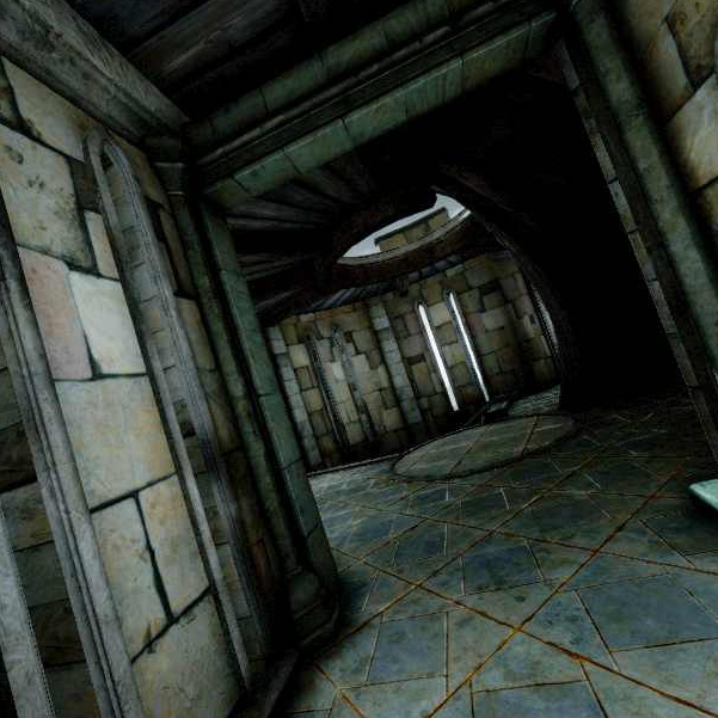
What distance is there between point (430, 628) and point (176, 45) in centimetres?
442

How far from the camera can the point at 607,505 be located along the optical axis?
130 inches

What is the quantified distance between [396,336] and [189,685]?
33.8 ft

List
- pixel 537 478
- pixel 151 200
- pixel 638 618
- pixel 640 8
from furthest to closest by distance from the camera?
pixel 537 478
pixel 151 200
pixel 640 8
pixel 638 618

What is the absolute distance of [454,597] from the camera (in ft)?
8.87

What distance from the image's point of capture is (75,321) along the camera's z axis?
72.5 inches

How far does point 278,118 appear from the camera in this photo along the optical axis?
2.94m

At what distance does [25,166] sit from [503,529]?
419 cm

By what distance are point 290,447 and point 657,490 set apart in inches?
125

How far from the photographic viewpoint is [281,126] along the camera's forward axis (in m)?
3.00

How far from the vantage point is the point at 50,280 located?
5.87 feet

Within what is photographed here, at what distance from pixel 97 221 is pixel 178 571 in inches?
78.5

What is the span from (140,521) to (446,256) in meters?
8.11

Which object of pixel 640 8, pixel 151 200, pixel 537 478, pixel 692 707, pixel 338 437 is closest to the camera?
pixel 692 707

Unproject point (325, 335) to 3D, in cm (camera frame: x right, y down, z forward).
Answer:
(-98, -68, 1110)

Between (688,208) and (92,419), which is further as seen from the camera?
(688,208)

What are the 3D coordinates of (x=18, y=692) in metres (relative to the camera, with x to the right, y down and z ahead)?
(-1.06, 1.04, 1.15)

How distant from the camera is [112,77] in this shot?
99.8 inches

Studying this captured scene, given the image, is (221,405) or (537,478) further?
(537,478)

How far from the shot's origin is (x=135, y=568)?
1700 millimetres

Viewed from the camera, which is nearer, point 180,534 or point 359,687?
point 180,534

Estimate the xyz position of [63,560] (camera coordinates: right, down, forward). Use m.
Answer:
(-1.14, 0.78, 1.44)

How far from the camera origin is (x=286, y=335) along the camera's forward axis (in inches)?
406
